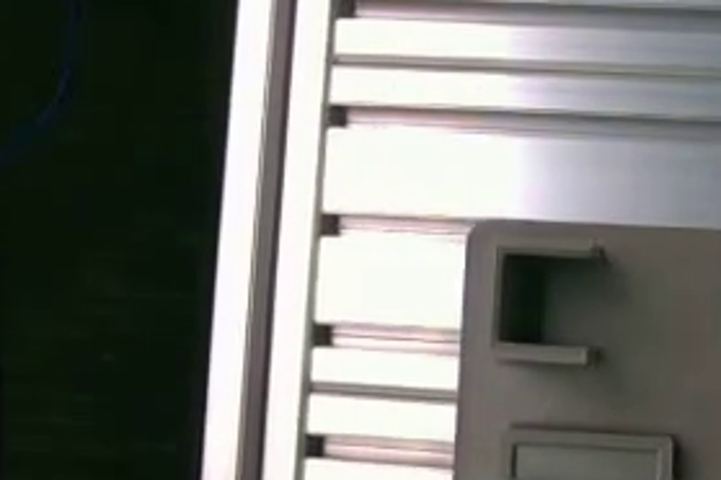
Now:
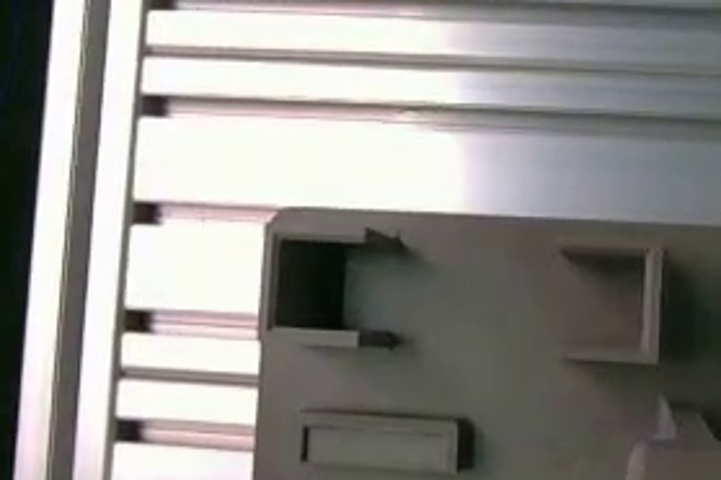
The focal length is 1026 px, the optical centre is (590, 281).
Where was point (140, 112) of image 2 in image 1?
[328, 122]
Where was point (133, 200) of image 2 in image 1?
[321, 211]
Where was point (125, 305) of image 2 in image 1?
[314, 319]
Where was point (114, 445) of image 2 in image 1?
[305, 461]
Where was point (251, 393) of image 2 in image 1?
[447, 409]
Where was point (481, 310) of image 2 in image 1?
[686, 325]
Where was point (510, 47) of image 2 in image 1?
[703, 57]
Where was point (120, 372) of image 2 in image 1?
[309, 387]
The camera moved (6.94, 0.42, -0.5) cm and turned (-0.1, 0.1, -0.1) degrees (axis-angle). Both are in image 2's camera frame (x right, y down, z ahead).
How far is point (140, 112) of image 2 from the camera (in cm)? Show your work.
Same point in image 1: (328, 122)
Lens distortion: small
Corrected for the turn = (328, 122) rotated by (0.1, -0.1, 0.1) degrees = (326, 120)
Shift in x = 326 - 140 = 186 px
Pixels from centre = 326 - 590 = -264 px
Depth = (focal length * move right - pixels from centre * move ahead) / shift = (1026 * 6.94 - (-264) * (-0.5)) / 186 = (7120.44 - 132) / 186 = 6988.44 / 186 = 37.6 cm
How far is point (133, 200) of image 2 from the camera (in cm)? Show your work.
Same point in image 1: (321, 211)
Lens distortion: small
Corrected for the turn = (321, 211) rotated by (0.1, -0.1, 0.1) degrees = (319, 209)
Shift in x = 319 - 133 = 186 px
Pixels from centre = 319 - 590 = -271 px
Depth = (focal length * move right - pixels from centre * move ahead) / shift = (1026 * 6.94 - (-271) * (-0.5)) / 186 = (7120.44 - 135.5) / 186 = 6984.94 / 186 = 37.6 cm
